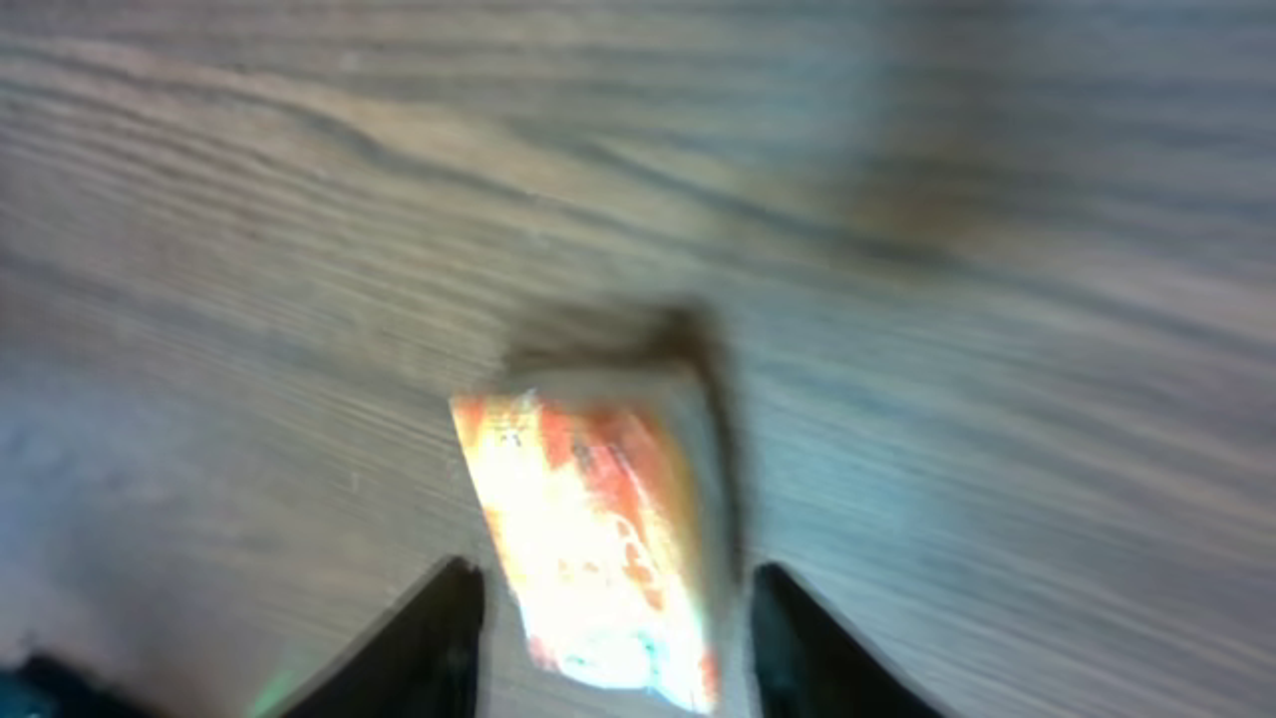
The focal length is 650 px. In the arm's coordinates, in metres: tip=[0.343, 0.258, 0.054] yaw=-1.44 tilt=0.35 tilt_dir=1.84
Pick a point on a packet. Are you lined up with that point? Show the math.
Packet: pixel (601, 527)
Spot straight below the gripper: (708, 430)
Error right in the picture ≈ -0.016 m
Error up in the picture ≈ -0.015 m
Picture right, in the arm's axes = (cos(yaw), sin(yaw)) = (cos(-1.44), sin(-1.44)) = (0.130, -0.991)
Picture up, in the arm's axes = (-sin(yaw), cos(yaw)) = (0.991, 0.130)
Move = error right · picture right + error up · picture up = -0.016 · (0.130, -0.991) + (-0.015) · (0.991, 0.130) = (-0.017, 0.014) m
Goal = tip + move = (0.343, 0.258) + (-0.017, 0.014) = (0.326, 0.272) m
Length of the move = √((-0.017)² + 0.014²) = 0.022 m
Lined up (within 0.02 m)? 0.022 ≥ 0.02, so no
